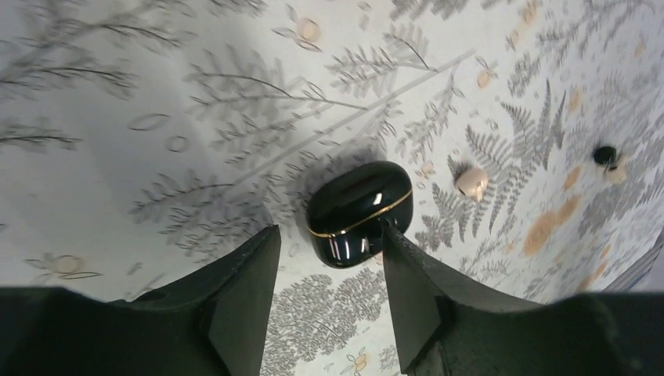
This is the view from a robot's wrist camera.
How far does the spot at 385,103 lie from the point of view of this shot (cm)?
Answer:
15.5 cm.
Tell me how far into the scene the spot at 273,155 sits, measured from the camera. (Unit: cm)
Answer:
13.7 cm.
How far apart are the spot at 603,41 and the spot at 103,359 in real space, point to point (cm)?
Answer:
30.7 cm.
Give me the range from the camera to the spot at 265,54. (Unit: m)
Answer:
0.119 m.
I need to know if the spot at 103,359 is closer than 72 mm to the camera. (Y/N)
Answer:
Y.
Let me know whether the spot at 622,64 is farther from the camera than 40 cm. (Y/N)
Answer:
N.
